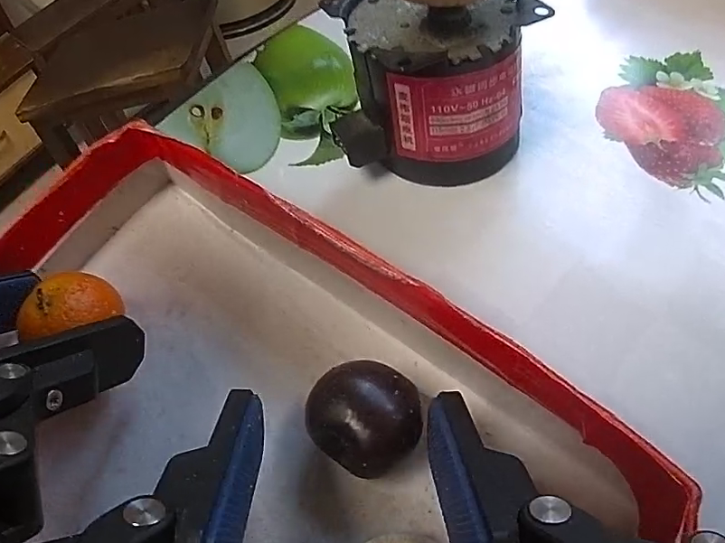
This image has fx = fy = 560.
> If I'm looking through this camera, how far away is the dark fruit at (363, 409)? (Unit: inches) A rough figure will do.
Roughly 5 in from the viewpoint.
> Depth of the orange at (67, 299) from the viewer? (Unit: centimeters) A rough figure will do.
The depth is 15 cm.
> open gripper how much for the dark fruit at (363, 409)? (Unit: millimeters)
roughly 26 mm
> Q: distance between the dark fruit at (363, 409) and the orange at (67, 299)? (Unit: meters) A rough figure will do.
The distance is about 0.09 m.
